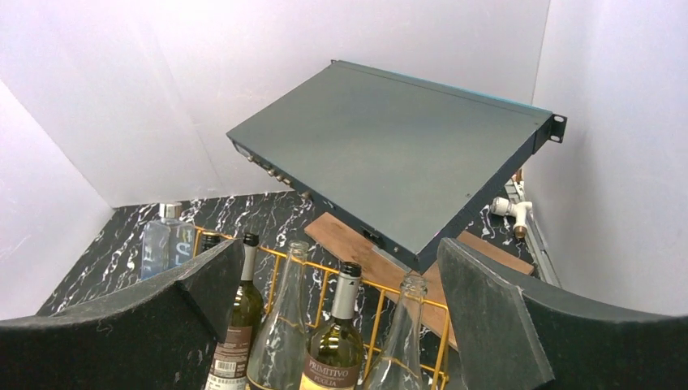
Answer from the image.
Does the wine bottle at (335, 341) lie closer than 80 cm to the tips of the claw? Yes or no? -> yes
